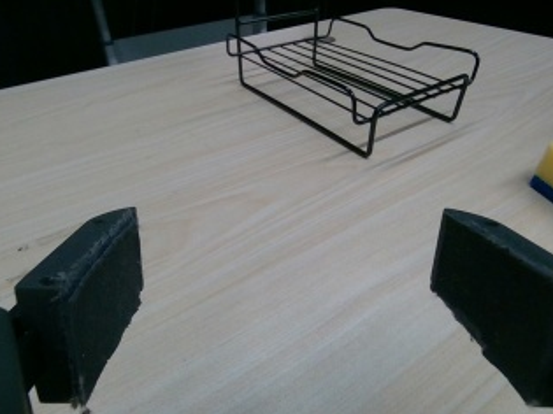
- please estimate depth for the spot at column 552, row 78
- ~17in.
- Next: the spot at column 220, row 55 or the spot at column 25, row 165, which is closer to the camera?
- The spot at column 25, row 165.
- how far is the spot at column 552, row 78 from the spot at column 546, row 57 in real life
- ~3in.
- Relative to the camera, is the spot at column 178, row 35 nearer than the spot at column 546, row 57? (yes/no)
- No.
- From this vantage point, how far off is the spot at column 517, row 204?
- ~10in.
- Let me know the depth of the spot at column 195, row 179.
- ~11in.
- How far does the spot at column 517, row 204 sit from the spot at column 25, row 165?
- ~15in.
